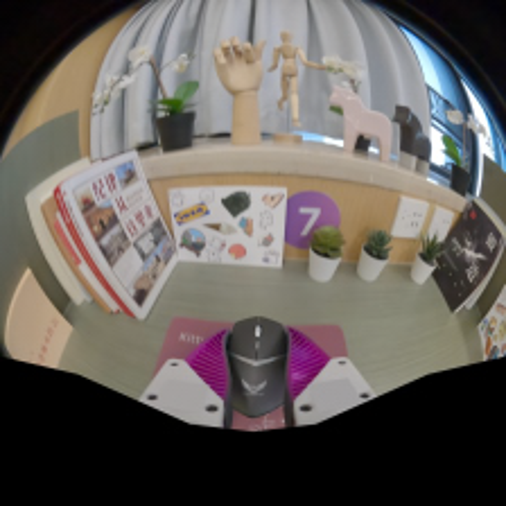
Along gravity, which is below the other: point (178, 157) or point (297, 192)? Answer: point (297, 192)
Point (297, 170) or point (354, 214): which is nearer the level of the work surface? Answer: point (354, 214)
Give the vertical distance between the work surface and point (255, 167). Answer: 18.4 centimeters
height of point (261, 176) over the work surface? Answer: 16.6 centimeters
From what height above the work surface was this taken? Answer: 25.6 centimeters
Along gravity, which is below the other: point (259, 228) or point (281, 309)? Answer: point (281, 309)
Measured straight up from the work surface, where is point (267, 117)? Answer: 27.6 centimeters
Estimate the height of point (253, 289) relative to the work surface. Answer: 0.0 centimeters
